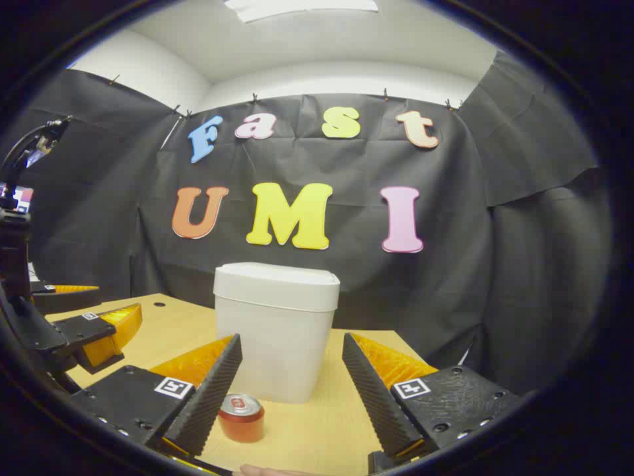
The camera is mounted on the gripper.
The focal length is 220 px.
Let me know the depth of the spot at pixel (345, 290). 790 millimeters
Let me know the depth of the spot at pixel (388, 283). 771 millimeters
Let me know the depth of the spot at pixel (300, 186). 872 millimeters
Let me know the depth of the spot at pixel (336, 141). 891 millimeters
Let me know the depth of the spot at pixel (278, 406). 262 millimeters
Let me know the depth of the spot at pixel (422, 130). 815 millimeters
